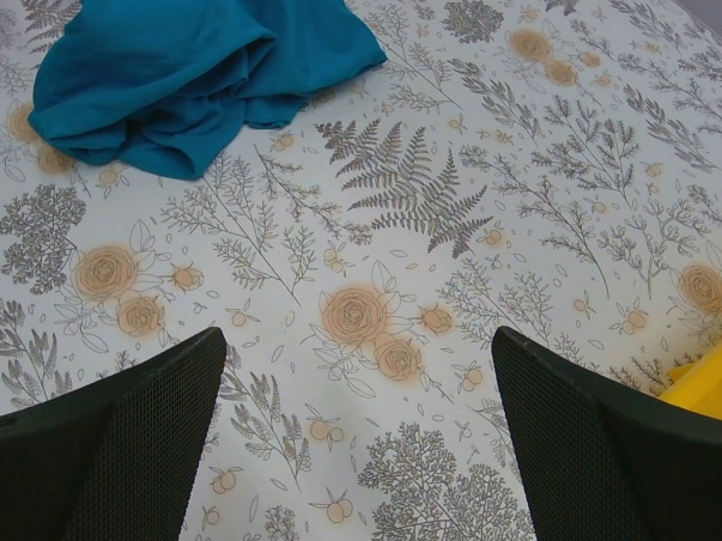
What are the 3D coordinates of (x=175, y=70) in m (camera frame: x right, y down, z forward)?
(-0.124, -0.134, 0.314)

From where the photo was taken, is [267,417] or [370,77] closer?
[267,417]

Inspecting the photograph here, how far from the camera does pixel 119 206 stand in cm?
33.8

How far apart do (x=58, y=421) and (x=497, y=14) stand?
49.8 centimetres

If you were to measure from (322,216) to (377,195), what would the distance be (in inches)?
1.79

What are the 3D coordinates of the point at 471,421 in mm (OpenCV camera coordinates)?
(70, 96, 296)

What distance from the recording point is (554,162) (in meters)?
0.39

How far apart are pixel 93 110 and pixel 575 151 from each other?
0.37 meters

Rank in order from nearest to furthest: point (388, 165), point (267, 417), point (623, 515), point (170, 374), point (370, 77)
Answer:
point (623, 515), point (170, 374), point (267, 417), point (388, 165), point (370, 77)

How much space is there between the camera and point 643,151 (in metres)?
0.40

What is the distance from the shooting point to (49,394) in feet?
0.93

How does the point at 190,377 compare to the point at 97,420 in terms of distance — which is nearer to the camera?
the point at 97,420

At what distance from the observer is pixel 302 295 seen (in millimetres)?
322

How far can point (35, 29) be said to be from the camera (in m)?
0.40

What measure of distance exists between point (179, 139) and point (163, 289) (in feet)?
0.37

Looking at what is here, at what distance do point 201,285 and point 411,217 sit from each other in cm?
15.8

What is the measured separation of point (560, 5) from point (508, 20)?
64mm

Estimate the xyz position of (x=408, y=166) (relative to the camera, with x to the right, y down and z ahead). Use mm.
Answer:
(38, -81, 372)

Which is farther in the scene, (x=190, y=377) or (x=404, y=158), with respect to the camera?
(x=404, y=158)

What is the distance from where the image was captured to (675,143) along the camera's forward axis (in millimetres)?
405

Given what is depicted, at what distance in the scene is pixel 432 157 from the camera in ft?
1.24

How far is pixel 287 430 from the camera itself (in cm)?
28.6

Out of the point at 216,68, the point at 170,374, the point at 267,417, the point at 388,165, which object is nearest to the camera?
the point at 170,374
